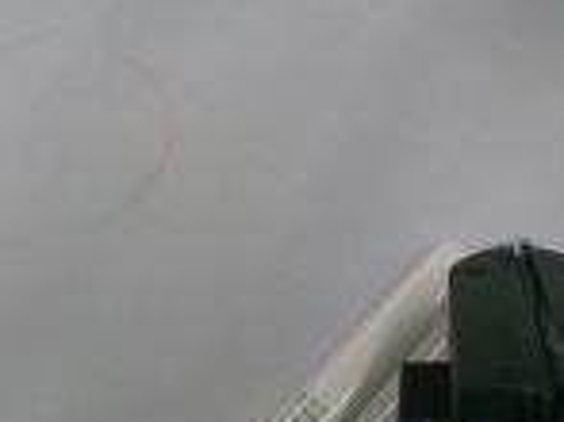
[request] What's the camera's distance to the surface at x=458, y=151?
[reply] 5.2 inches
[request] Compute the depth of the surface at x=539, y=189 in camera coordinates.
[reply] 5.0 inches
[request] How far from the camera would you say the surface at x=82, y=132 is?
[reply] 5.4 inches
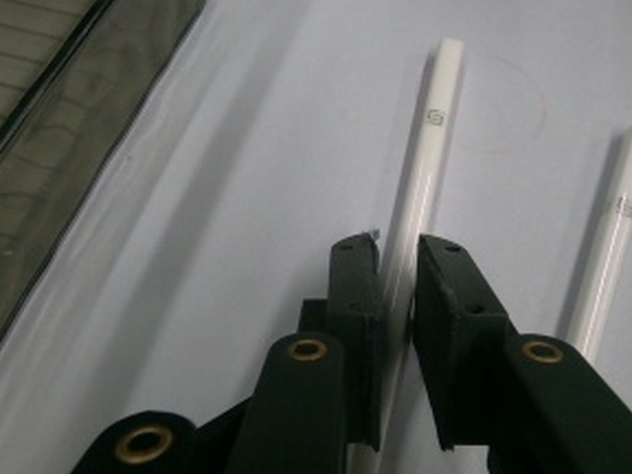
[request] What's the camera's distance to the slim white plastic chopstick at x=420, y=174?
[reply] 5.0 inches
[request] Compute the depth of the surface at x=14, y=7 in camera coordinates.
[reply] 6.2 inches
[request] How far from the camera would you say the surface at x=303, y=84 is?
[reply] 5.7 inches
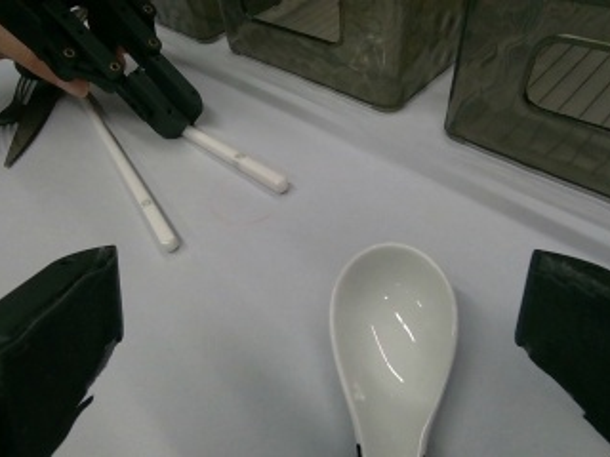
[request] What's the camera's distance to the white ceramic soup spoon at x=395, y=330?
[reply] 5.9 inches
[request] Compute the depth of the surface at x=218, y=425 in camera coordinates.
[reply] 5.5 inches
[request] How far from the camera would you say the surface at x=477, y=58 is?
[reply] 7.2 inches
